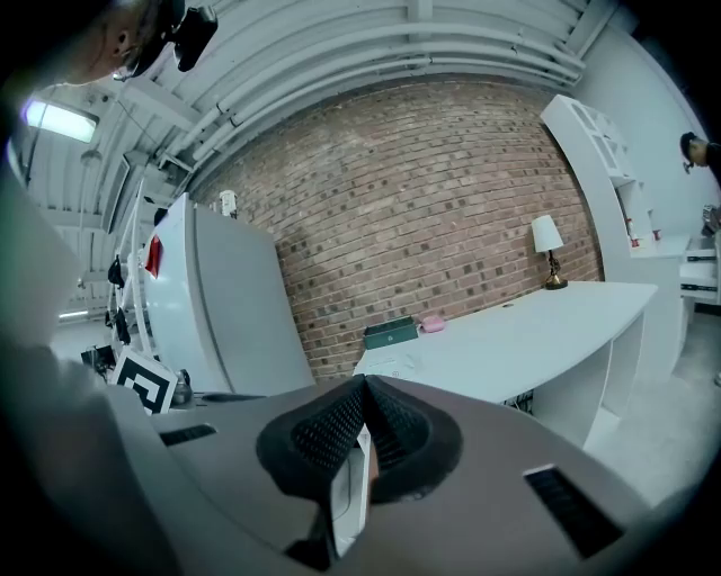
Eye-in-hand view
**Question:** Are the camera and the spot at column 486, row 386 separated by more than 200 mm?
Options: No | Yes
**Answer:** Yes

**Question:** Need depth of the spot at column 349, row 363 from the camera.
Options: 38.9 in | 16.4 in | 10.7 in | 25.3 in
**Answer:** 38.9 in

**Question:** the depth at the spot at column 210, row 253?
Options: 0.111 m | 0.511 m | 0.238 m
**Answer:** 0.511 m

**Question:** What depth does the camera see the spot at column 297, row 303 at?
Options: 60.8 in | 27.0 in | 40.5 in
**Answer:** 40.5 in

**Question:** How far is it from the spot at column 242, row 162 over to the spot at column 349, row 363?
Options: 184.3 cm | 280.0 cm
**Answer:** 184.3 cm

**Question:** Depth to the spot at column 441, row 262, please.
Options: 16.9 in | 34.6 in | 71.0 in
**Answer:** 34.6 in

